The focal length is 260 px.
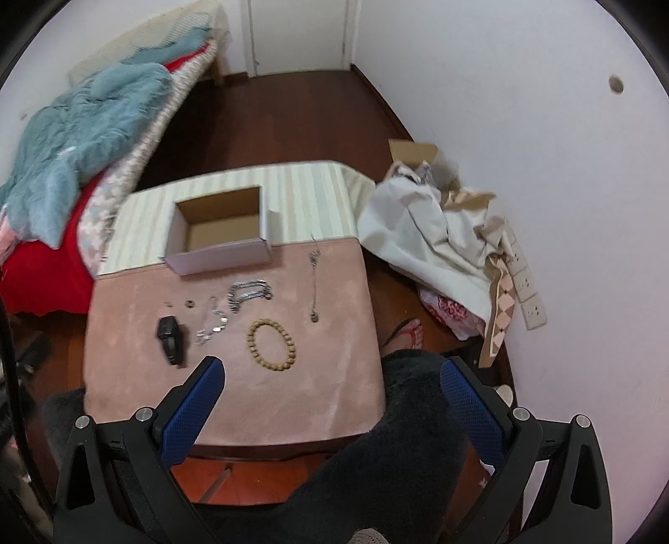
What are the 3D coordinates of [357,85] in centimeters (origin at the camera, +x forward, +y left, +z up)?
(163.8, -20.3, 162.4)

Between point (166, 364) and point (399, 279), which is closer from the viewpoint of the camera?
point (166, 364)

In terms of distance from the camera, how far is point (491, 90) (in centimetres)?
54.9

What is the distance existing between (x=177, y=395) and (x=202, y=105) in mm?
2195

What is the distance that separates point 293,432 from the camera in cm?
32.6

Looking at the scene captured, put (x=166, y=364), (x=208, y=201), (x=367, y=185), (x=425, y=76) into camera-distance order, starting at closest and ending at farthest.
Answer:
1. (x=166, y=364)
2. (x=208, y=201)
3. (x=367, y=185)
4. (x=425, y=76)

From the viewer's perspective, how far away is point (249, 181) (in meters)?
0.512

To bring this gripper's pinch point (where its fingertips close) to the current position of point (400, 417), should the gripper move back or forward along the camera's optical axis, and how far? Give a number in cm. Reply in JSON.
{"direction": "forward", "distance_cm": 15.7}

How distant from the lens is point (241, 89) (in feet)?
5.126

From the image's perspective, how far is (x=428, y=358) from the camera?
39.6 cm

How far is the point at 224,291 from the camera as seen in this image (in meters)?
0.407

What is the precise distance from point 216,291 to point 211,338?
8.1 centimetres

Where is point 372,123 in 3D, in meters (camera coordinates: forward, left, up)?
(1.375, -0.247, 1.007)

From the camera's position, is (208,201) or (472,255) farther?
(472,255)

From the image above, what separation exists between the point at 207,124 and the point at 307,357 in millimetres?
1710

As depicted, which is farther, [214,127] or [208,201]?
[214,127]

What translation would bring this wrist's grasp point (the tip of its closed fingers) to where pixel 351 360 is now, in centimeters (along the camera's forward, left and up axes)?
(24.6, -2.6, -7.8)

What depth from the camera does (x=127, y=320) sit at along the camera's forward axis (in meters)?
0.370

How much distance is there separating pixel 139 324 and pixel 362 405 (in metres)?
0.411

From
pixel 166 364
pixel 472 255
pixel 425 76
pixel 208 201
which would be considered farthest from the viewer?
pixel 425 76

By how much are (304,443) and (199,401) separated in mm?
303

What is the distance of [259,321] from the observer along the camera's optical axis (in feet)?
1.273

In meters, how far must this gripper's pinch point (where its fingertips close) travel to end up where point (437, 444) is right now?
0.228

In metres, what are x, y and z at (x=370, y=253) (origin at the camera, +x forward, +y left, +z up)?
(0.965, -0.143, 0.118)

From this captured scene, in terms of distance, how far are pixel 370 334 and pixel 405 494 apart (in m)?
0.244

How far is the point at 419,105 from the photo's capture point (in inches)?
40.18

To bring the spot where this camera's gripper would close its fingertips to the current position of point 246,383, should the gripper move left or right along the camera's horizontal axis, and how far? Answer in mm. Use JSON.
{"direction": "left", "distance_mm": 129}
